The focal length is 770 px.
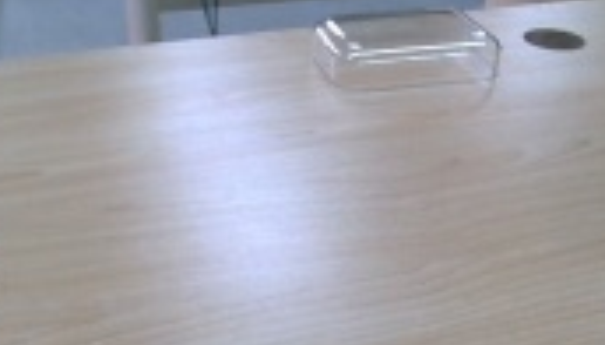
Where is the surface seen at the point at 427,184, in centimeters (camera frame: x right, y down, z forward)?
(7.2, 0.8, 45.6)

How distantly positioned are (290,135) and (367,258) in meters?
0.14

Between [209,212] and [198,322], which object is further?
[209,212]

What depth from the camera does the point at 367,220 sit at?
1.392 feet

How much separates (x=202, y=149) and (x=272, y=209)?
84 mm

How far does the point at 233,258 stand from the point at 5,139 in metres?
0.21

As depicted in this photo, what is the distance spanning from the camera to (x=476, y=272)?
38.4 cm

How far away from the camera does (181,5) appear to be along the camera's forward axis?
1.72 m

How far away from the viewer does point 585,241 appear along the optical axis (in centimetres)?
40.8

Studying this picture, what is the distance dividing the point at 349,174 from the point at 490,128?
111mm

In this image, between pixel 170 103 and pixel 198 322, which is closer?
pixel 198 322

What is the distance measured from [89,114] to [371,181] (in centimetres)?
21.1

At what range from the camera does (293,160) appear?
48.0cm

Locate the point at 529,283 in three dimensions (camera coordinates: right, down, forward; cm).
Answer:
(10.9, 5.4, 37.7)

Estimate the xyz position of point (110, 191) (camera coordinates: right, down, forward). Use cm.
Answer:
(-11.4, 1.2, 44.7)

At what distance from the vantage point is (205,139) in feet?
1.65

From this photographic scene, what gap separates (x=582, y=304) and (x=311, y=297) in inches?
4.98

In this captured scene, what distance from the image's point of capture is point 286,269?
0.39 m

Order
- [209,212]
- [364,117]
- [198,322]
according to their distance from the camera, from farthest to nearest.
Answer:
[364,117] > [209,212] > [198,322]

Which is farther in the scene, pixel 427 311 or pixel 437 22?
pixel 437 22

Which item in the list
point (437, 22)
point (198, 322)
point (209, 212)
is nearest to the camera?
point (198, 322)

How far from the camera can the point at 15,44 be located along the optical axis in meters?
2.35

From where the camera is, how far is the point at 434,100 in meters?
0.56
